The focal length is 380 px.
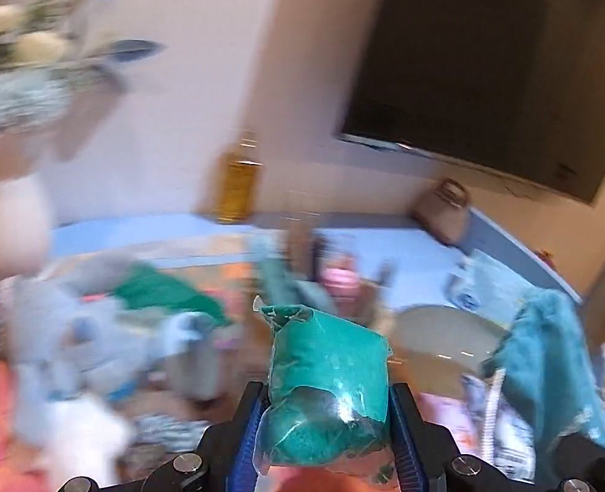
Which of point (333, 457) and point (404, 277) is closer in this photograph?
point (333, 457)

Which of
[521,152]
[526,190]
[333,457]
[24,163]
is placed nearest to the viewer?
[333,457]

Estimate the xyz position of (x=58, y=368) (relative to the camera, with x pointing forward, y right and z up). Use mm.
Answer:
(202, -165, -74)

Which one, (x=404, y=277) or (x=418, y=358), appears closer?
(x=418, y=358)

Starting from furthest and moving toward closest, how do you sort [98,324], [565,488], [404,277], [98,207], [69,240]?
[404,277] → [98,207] → [69,240] → [98,324] → [565,488]

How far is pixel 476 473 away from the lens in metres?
0.063

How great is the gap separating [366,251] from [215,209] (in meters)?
0.230

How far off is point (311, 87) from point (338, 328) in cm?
45.3

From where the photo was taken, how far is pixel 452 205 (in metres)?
0.647

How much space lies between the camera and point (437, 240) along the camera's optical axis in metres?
0.663

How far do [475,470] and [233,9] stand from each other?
18.89 inches

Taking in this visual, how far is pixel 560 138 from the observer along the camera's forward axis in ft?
2.082

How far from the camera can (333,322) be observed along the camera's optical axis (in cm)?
11.7

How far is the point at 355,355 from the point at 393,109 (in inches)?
16.21

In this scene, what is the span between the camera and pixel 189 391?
24.3cm

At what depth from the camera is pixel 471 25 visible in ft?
1.339

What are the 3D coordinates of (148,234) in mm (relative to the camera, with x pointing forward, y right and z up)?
(452, -196, 19)

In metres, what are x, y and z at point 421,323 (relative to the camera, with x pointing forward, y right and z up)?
(0.340, 0.114, -0.073)

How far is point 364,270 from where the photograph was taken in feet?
1.667

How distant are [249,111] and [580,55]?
64.2cm

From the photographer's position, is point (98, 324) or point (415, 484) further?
point (98, 324)

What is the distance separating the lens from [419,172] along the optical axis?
0.673 metres

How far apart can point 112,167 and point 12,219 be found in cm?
18.1
